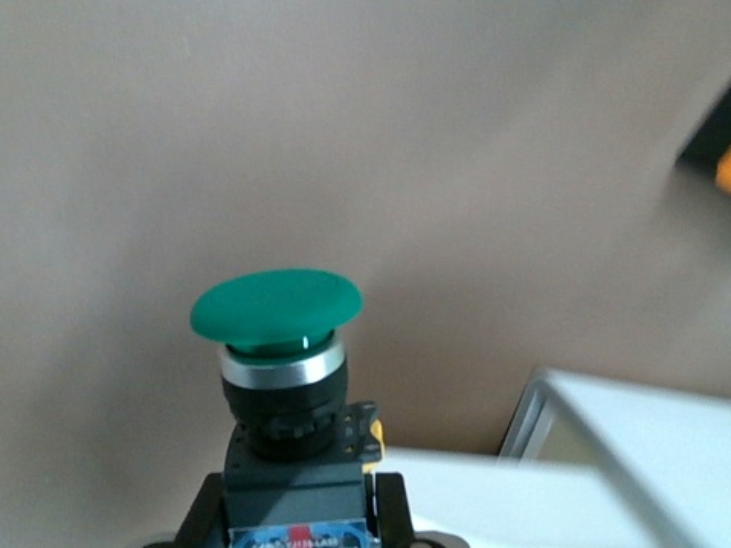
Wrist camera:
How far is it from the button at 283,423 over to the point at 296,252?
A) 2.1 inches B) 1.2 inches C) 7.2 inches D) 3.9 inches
C
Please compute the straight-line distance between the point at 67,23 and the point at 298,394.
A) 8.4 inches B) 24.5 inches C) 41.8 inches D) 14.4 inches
A
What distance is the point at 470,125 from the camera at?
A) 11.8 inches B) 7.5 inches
A
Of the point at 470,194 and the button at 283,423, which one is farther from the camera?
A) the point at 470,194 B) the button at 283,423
A
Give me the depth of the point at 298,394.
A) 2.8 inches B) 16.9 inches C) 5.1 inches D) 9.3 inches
C
